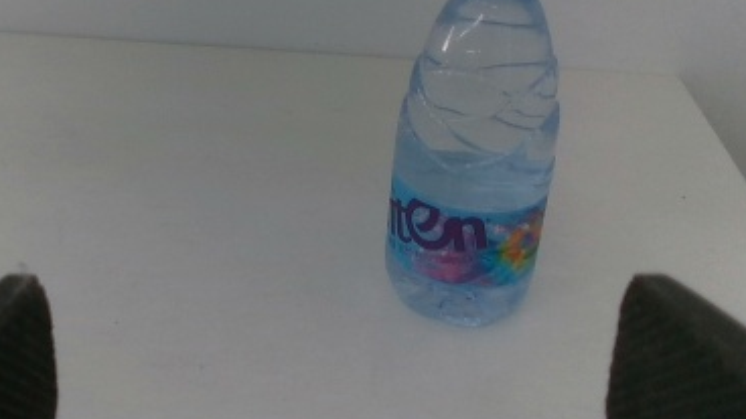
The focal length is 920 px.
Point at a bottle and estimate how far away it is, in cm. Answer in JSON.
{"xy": [481, 110], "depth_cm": 34.6}
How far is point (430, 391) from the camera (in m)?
0.356
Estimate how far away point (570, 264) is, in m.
0.434
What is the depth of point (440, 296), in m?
0.379
